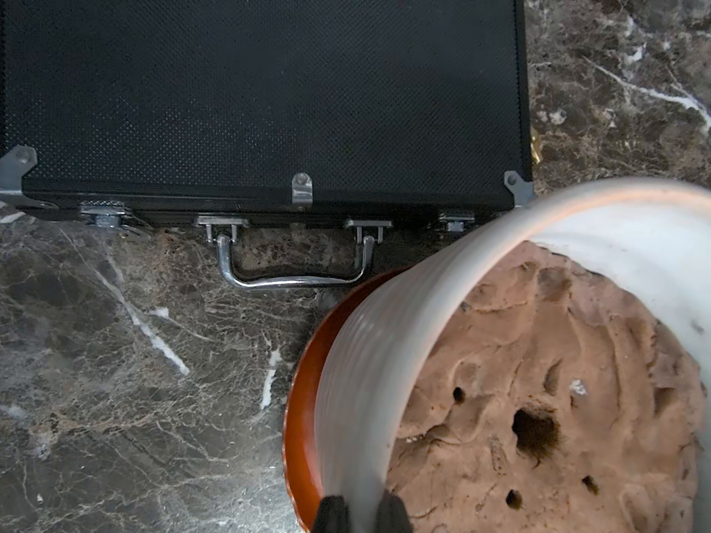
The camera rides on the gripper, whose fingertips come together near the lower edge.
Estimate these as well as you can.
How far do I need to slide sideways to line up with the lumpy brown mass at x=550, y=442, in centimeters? 7 centimeters to the right, more or less.
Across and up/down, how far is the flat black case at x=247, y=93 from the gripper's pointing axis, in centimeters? Go 6 centimeters to the left and 10 centimeters up.
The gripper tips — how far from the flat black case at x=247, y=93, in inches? It measures 8 inches.
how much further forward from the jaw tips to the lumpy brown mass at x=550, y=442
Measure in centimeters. The lumpy brown mass at x=550, y=442 is 4 centimeters ahead.
